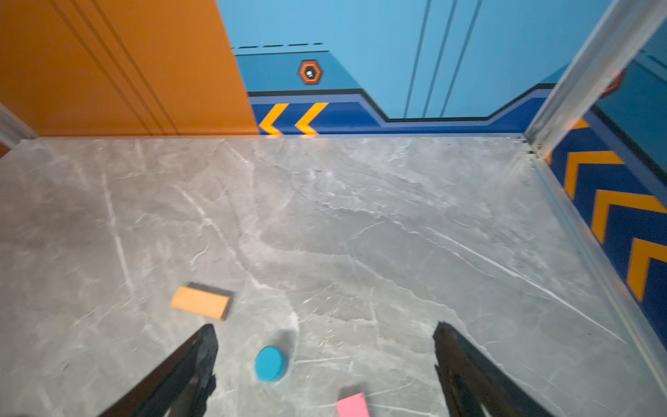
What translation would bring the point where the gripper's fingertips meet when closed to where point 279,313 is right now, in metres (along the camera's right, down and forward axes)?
(-0.059, 0.083, 0.207)

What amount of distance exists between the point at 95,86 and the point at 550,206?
2.861 ft

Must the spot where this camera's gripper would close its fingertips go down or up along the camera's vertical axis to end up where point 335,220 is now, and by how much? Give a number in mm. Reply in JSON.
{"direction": "up", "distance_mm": 23}

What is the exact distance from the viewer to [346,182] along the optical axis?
0.418 m

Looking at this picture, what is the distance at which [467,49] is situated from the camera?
0.385 m

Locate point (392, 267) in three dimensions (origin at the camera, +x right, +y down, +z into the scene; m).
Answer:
(0.091, 0.085, 0.324)

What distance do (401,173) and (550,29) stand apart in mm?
296

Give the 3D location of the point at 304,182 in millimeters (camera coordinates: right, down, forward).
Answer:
(-40, -33, 425)

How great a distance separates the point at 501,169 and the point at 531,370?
11.34 inches

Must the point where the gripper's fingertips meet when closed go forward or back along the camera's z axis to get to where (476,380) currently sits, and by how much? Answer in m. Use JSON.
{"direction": "back", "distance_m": 0.025}

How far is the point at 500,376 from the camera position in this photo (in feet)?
0.215

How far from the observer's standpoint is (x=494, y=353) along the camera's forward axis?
261 millimetres

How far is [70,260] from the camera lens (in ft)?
1.206

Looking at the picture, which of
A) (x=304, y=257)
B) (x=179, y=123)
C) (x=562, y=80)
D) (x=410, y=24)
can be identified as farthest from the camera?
(x=179, y=123)

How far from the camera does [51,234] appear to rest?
39.9 centimetres

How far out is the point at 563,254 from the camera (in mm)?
318

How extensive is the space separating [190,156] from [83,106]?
29.1cm

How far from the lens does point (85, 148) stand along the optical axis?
53.0 centimetres

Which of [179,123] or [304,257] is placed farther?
[179,123]

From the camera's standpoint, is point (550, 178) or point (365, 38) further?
point (550, 178)

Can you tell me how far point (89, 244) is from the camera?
382mm

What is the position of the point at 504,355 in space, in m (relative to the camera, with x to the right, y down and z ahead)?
(0.198, 0.159, 0.259)

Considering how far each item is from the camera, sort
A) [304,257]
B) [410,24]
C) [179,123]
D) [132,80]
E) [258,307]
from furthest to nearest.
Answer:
[179,123] > [132,80] > [410,24] > [304,257] > [258,307]

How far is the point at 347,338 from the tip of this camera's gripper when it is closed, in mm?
212

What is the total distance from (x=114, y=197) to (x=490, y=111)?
73.9cm

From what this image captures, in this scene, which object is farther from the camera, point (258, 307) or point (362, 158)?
point (362, 158)

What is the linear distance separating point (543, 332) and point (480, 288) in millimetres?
70
